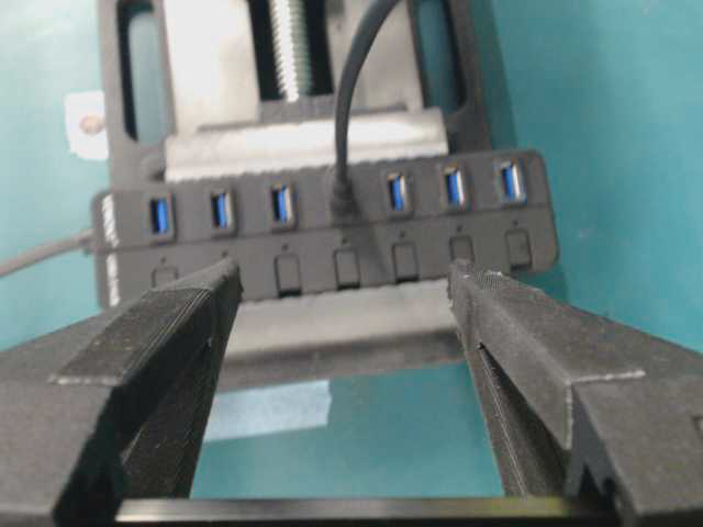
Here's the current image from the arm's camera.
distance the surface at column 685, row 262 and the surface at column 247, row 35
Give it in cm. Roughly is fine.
21 cm
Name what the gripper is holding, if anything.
Nothing, it's empty.
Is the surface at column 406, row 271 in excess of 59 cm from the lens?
Nope
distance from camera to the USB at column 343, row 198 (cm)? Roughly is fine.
24 cm
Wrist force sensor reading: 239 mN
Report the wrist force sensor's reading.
239 mN
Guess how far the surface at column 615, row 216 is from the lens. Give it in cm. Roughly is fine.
32 cm
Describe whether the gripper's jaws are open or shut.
The gripper's jaws are open, with a wide gap between them.
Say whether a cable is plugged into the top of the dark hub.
Yes, one is.
